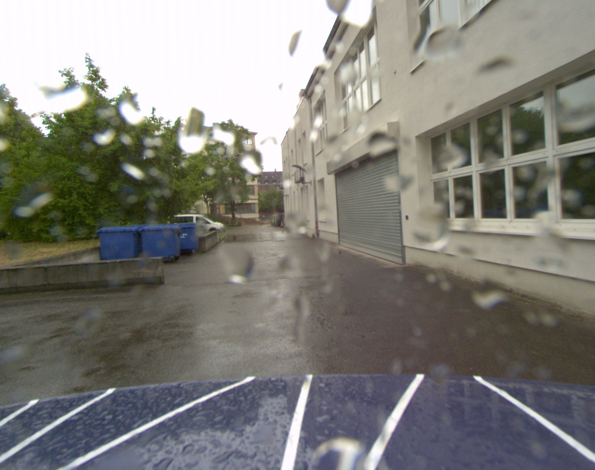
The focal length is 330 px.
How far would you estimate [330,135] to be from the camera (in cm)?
1482

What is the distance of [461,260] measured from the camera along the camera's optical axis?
6194 millimetres

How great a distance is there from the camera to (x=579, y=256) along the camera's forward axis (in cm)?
385

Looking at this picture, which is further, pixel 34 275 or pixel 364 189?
pixel 364 189

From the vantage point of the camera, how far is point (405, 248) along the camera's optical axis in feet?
27.8

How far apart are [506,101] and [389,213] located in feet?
15.3

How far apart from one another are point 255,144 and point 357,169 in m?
68.7

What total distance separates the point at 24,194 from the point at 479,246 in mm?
16870

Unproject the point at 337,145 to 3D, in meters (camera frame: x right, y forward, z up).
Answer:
(1.75, 13.81, 3.83)

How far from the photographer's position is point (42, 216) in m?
14.4

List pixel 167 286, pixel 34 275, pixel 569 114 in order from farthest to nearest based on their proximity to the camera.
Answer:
pixel 167 286 → pixel 34 275 → pixel 569 114

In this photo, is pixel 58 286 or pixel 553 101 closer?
pixel 553 101

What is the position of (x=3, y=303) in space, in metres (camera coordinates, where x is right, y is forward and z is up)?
(-5.72, 6.77, -1.30)

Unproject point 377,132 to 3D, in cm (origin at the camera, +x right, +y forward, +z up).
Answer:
(217, 855, 274)

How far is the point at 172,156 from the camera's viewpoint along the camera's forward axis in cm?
1670

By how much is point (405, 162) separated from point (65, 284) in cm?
794

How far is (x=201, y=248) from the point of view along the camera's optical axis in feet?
47.0

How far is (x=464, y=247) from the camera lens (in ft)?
19.7

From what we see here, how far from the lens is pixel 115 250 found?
11.3 metres

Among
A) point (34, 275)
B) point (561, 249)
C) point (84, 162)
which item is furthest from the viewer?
point (84, 162)

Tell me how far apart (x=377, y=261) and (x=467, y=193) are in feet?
10.4

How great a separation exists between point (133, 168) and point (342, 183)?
383 inches

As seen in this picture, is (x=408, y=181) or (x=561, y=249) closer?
(x=561, y=249)
